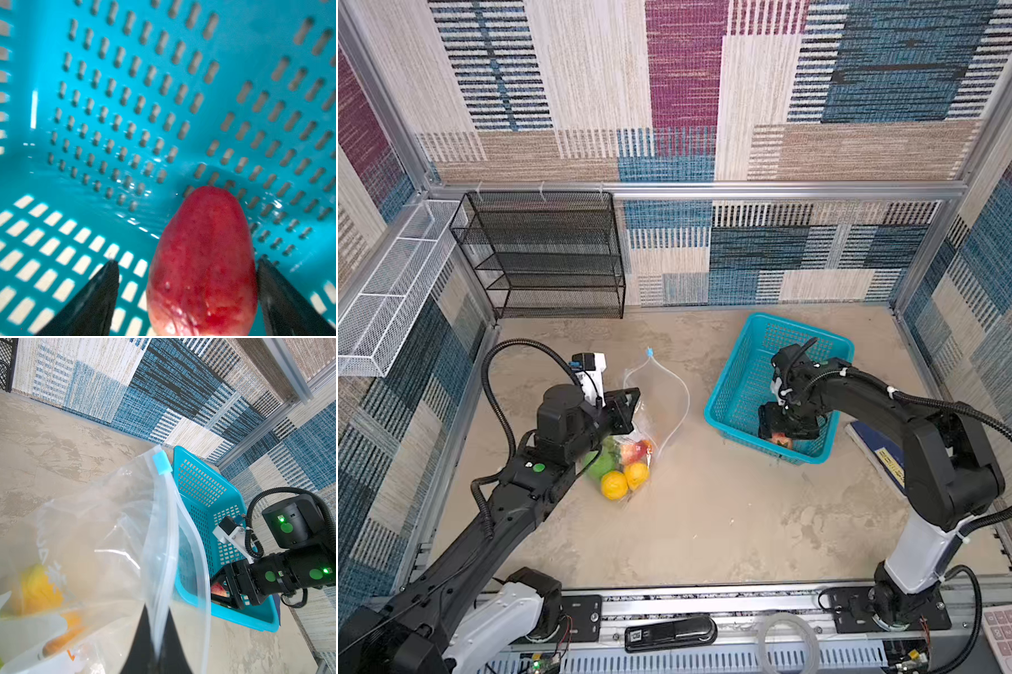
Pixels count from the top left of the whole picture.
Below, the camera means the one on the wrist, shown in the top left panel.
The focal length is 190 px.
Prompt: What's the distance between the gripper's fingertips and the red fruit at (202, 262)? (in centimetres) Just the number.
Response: 1.1

